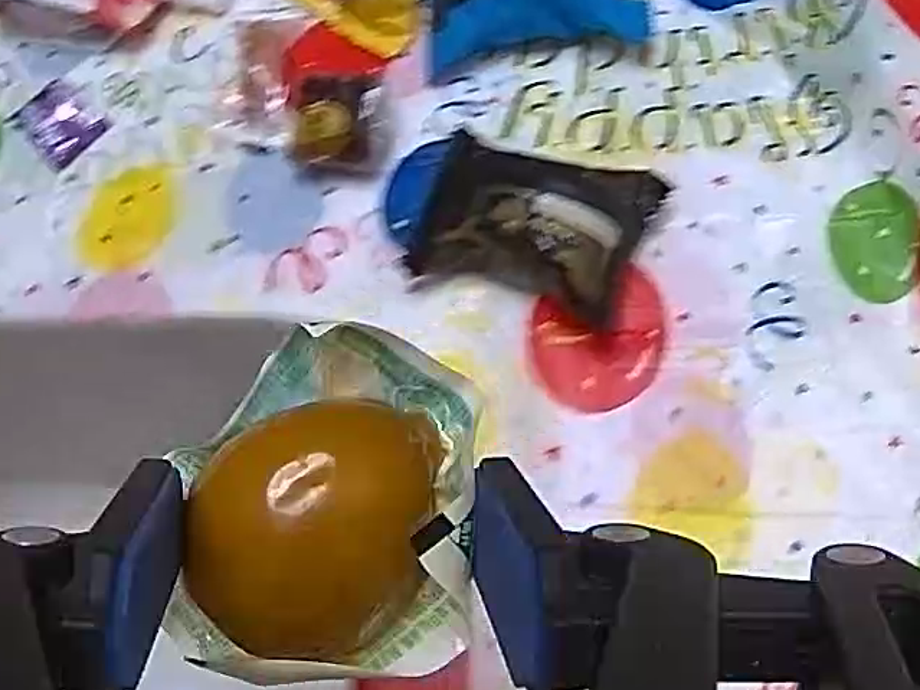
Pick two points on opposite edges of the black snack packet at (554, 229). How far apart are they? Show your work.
Actual size ≈ 6.7 cm
Edge pixels: (433, 194), (633, 253)
Size in pixels = √((633 − 433)² + (253 − 194)²) = 209 px
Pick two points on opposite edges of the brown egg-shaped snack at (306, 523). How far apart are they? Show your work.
Actual size ≈ 3.5 cm
Edge pixels: (286, 657), (326, 401)
Size in pixels = √((326 − 286)² + (657 − 401)²) = 259 px
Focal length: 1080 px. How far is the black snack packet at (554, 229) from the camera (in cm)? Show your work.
Depth = focal length × actual size / size in pixels = 1080 × 6.7 / 209 = 34.6 cm
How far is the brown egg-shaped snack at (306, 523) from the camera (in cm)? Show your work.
Depth = focal length × actual size / size in pixels = 1080 × 3.5 / 259 = 14.6 cm
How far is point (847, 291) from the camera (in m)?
0.309
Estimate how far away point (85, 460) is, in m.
0.334
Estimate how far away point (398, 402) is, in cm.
15.4
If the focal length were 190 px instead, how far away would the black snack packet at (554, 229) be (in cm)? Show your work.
Depth = focal length × actual size / size in pixels = 190 × 6.7 / 209 = 6.1 cm
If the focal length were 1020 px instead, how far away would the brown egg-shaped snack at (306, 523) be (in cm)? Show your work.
Depth = focal length × actual size / size in pixels = 1020 × 3.5 / 259 = 13.8 cm
